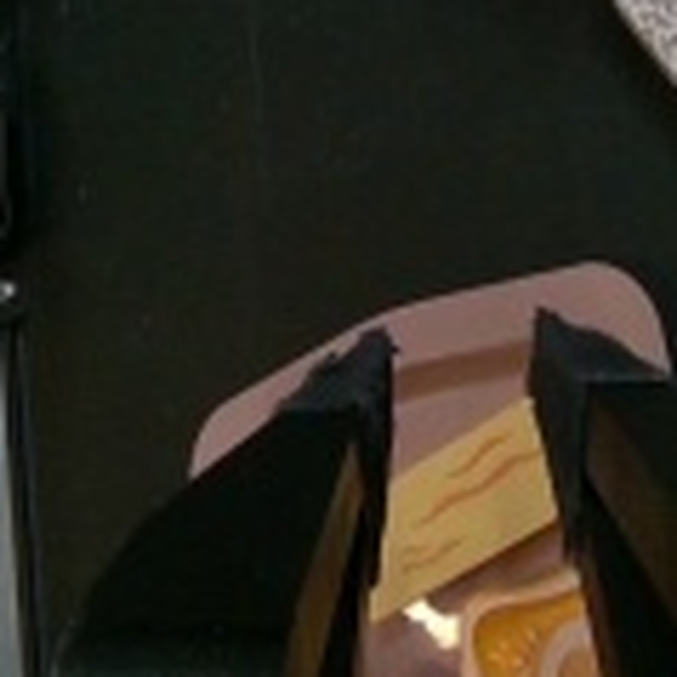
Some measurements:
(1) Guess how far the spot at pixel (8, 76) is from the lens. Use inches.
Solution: 14.6 inches.
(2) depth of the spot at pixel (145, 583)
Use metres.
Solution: 0.084 metres.
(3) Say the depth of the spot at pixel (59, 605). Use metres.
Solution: 0.344 metres.
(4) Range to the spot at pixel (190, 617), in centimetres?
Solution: 7.9 centimetres.
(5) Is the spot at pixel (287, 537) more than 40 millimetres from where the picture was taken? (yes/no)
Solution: Yes.
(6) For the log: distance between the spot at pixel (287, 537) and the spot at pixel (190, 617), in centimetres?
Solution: 1.4 centimetres.
